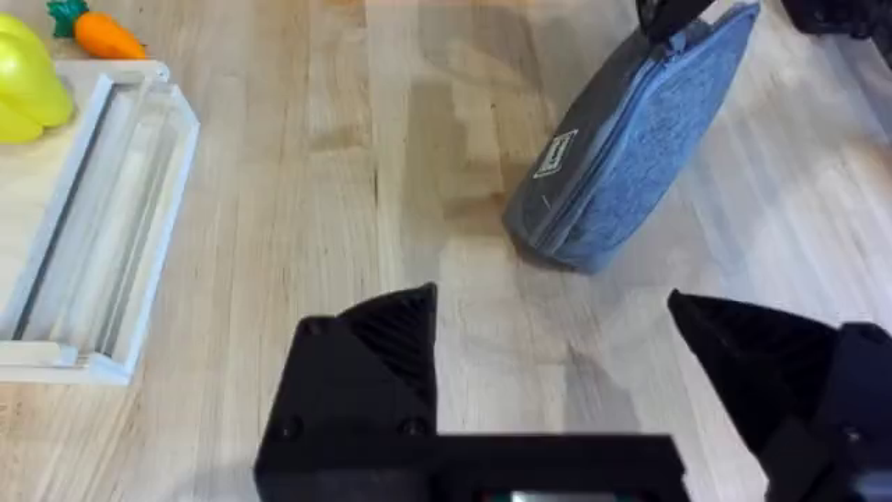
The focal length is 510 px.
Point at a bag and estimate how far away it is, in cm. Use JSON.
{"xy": [634, 145], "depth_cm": 27.4}
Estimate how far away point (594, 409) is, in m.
0.302
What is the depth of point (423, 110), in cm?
37.2
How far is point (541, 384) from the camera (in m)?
0.306
